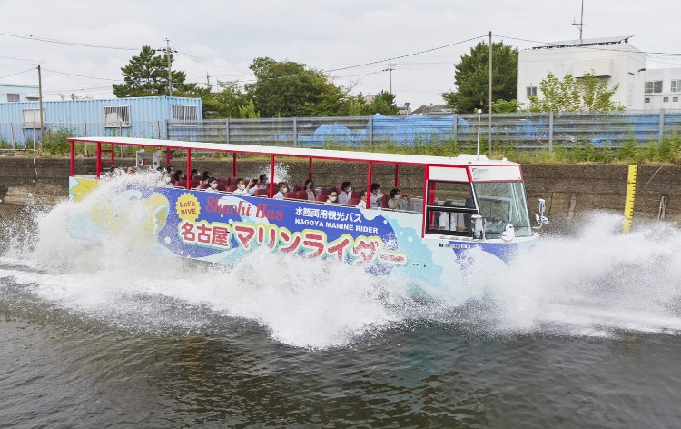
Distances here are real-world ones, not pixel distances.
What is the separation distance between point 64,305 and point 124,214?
293 centimetres

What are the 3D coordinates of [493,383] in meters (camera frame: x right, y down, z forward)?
(2.20, 2.43, 8.70)

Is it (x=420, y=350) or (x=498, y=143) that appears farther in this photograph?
(x=498, y=143)

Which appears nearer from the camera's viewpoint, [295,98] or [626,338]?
[626,338]

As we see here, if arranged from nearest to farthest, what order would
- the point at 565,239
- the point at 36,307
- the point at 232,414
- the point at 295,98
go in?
1. the point at 232,414
2. the point at 36,307
3. the point at 565,239
4. the point at 295,98

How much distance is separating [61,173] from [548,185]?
19.3 meters

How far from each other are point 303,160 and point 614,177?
10.0 meters

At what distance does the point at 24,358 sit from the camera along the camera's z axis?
970 cm

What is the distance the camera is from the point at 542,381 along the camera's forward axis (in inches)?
343

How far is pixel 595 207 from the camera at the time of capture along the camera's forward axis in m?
16.5

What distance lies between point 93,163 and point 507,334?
19.6 metres

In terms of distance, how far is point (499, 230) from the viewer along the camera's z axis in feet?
34.8

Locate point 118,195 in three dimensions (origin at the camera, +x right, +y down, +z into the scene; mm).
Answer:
(-5279, -443, 14367)

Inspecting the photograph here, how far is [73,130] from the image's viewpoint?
3048 centimetres

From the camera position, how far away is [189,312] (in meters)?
11.6

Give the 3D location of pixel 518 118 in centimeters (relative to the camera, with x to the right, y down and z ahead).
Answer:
(574, -310, 1953)

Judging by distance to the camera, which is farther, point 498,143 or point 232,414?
point 498,143

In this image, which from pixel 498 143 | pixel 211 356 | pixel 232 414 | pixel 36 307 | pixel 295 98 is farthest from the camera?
pixel 295 98

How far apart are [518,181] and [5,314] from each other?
401 inches

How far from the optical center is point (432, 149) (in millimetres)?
20453

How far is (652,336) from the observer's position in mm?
10180

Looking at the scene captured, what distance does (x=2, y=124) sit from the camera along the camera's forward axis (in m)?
33.4

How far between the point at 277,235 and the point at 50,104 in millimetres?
25420
